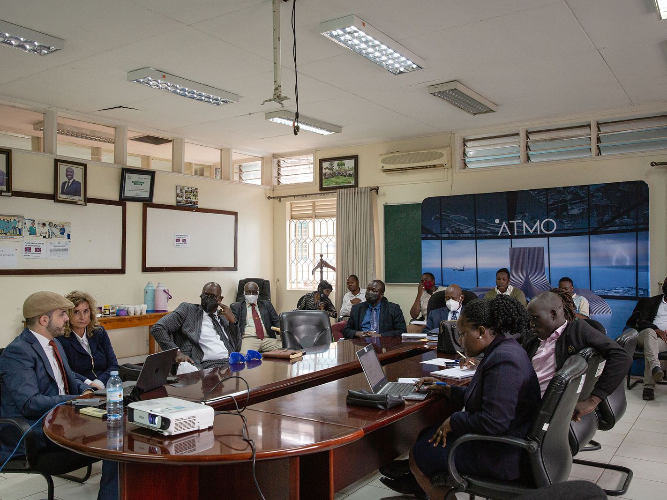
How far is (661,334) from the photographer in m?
5.77

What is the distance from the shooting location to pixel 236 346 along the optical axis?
15.3 feet

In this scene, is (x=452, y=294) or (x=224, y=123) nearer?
(x=452, y=294)

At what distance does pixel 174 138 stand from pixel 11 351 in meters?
5.43

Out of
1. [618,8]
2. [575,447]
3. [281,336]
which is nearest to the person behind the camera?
[575,447]

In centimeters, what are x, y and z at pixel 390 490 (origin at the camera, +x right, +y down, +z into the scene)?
(35, 147, 334)

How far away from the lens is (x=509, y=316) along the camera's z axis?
8.11ft

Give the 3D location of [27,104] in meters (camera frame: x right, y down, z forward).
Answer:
(-3.41, -1.63, 6.15)

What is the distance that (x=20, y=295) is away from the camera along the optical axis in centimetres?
602

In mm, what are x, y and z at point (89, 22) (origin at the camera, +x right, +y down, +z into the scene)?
(-1825, -1700, 4112)

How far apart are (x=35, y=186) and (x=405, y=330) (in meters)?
4.37

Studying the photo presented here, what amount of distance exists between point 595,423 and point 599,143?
4.47 metres

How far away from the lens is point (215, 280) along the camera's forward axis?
8.26 metres

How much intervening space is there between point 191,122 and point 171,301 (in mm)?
2434

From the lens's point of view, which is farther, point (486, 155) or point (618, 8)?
point (486, 155)

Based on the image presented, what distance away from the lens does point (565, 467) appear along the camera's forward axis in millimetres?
2404

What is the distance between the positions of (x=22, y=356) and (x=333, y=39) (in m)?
3.09

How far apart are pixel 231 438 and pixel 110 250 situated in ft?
17.7

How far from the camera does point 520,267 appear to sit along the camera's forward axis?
6879 millimetres

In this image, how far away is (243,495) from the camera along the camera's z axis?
2.53m

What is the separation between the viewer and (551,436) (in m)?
2.27

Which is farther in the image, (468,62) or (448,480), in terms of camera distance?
(468,62)

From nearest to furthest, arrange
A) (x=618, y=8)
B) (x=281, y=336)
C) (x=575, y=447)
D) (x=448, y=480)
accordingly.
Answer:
(x=448, y=480)
(x=575, y=447)
(x=618, y=8)
(x=281, y=336)
